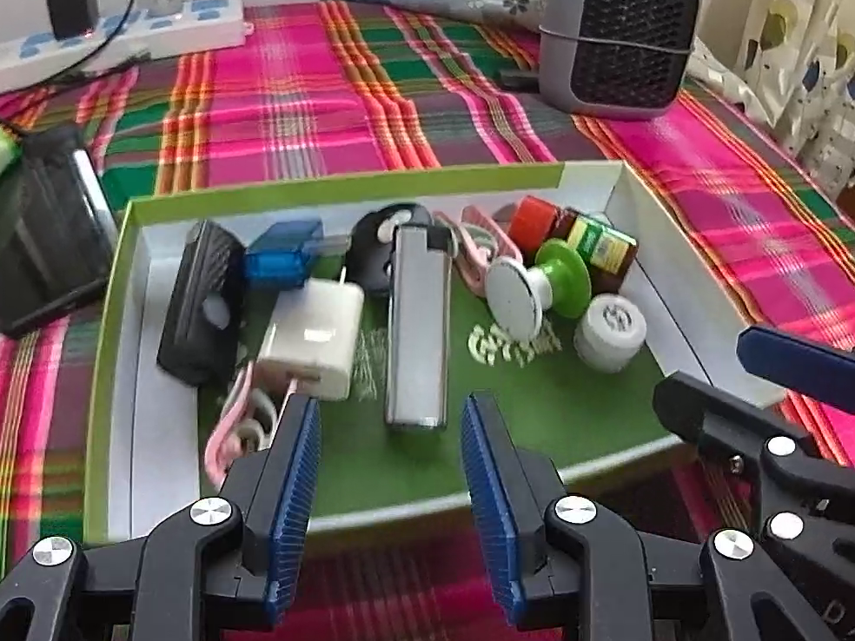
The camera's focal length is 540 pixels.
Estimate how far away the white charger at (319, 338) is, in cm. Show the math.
Actual size ≈ 3.2 cm
Opposite edges: (266, 330), (355, 344)
Size in the image = √((355 − 266)² + (344 − 330)²) = 90 px
Distance = focal length × actual size ÷ size in the image = 540 × 3.2 ÷ 90 = 19.2 cm
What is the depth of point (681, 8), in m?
0.28
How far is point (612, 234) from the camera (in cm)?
21.1
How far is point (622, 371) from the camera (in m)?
0.20
